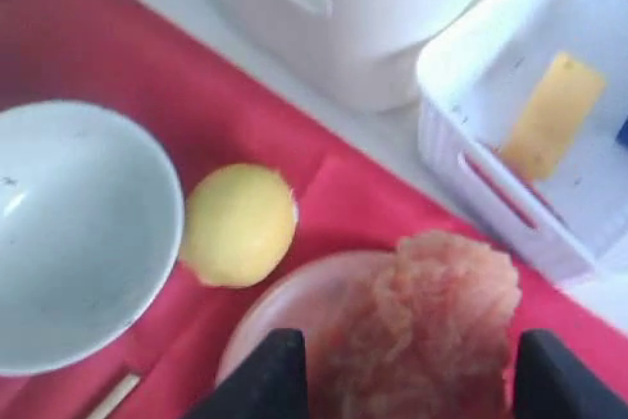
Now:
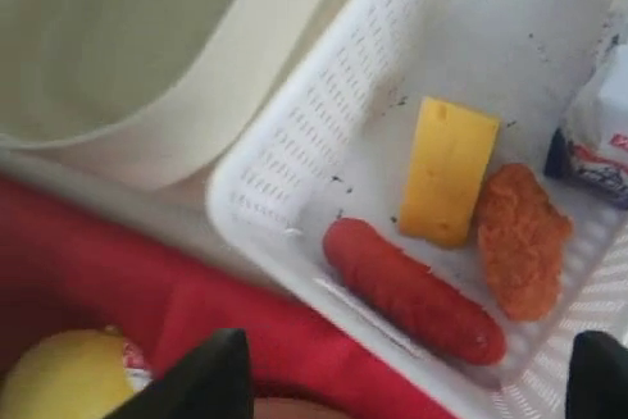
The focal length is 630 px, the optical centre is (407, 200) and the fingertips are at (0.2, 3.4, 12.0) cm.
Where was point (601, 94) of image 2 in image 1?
out of view
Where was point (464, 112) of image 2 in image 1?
[584, 66]
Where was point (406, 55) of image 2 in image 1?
[533, 27]
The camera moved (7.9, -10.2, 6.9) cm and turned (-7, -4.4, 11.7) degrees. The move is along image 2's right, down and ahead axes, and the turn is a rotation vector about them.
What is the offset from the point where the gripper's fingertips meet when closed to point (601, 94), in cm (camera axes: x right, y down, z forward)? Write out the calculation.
In image 1: out of view, so can't triangulate
Depth ≈ 20.8 cm
Right of the camera = (x − centre x) × depth / focal length = (601 − 407) × 20.8 / 630 = 6.4 cm
Down from the camera = (y − centre y) × depth / focal length = (94 − 200) × 20.8 / 630 = -3.5 cm
Offset = (right, down, depth) − fingertips = (6.4, -3.5, 20.8) − (0.2, 3.4, 12.0) = (6.2, -6.9, 8.8) cm
Would the fingertips close on that exact spot? no
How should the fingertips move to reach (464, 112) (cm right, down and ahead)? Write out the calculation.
In image 1: (584, 66)
Lens distortion: small
Without the rotation = (584, 66) rotated by (7, 4.4, -11.7) degrees = (604, -62)
Parallax in y = -62 − 112 = -174 px
Pixels from centre = -62 − 200 = -262 px
Depth = (focal length × move down − pixels from centre × move ahead) / parallax = (630 × (-10.2) − (-262) × 6.9) / (-174) = (-6426 − (-1807.8)) / (-174) = -4618.2 / (-174) = 26.5 cm
Right of the camera = (x − centre x) × depth / focal length = (464 − 407) × 26.5 / 630 = 2.4 cm
Down from the camera = (y − centre y) × depth / focal length = (112 − 200) × 26.5 / 630 = -3.7 cm
Offset = (right, down, depth) − fingertips = (2.4, -3.7, 26.5) − (0.2, 3.4, 12.0) = (2.2, -7.1, 14.5) cm
Would the fingertips close on that exact spot? no
